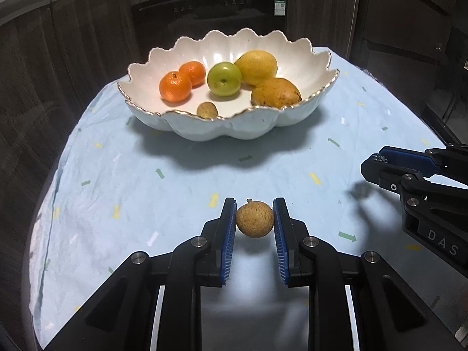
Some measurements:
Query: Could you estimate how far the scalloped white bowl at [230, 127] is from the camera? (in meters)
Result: Roughly 0.166 meters.
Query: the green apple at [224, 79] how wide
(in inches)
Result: About 1.8 inches across.
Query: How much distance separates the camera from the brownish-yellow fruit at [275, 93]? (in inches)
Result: Depth: 8.3 inches.
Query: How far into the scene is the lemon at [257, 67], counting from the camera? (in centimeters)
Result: Maybe 25.9 centimeters.
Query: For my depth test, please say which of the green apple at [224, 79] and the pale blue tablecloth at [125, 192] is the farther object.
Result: My answer is the green apple.
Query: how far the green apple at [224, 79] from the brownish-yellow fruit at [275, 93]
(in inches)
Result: Around 3.0 inches.
